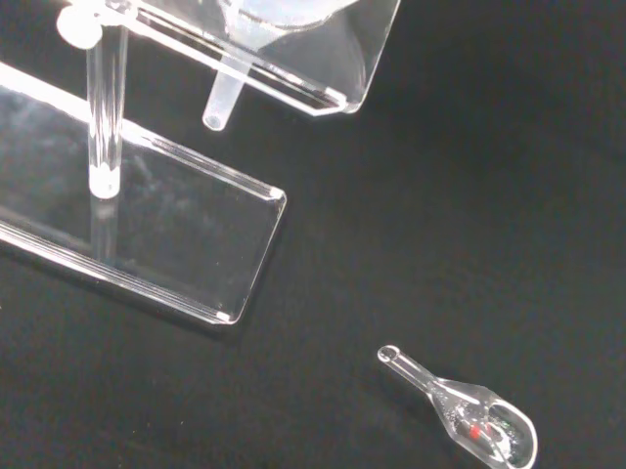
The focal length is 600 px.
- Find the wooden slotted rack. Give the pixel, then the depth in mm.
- not in this picture
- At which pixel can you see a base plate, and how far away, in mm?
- (x=177, y=225), 358 mm
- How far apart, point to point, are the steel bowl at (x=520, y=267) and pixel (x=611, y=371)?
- not in view
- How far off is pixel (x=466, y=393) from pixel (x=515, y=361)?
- roughly 59 mm
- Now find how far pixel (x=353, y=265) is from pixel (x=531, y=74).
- roughly 270 mm
